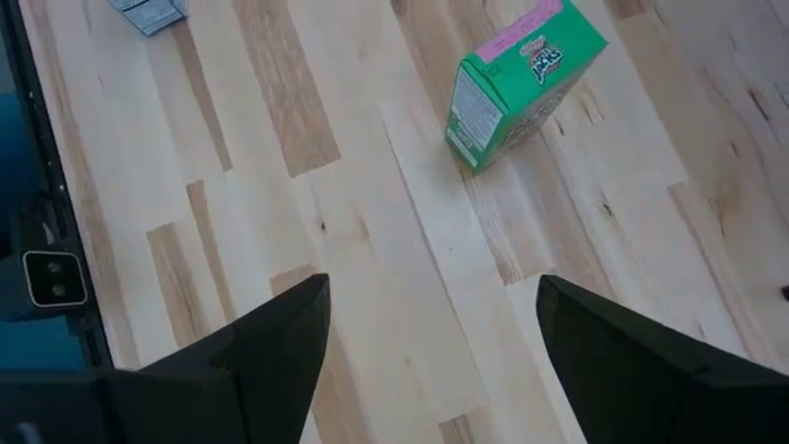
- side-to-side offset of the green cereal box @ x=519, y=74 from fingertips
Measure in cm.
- 5.4 centimetres to the right
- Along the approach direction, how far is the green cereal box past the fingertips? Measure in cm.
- 13.3 centimetres
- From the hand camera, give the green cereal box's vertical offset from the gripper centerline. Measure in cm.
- 5.7 centimetres up
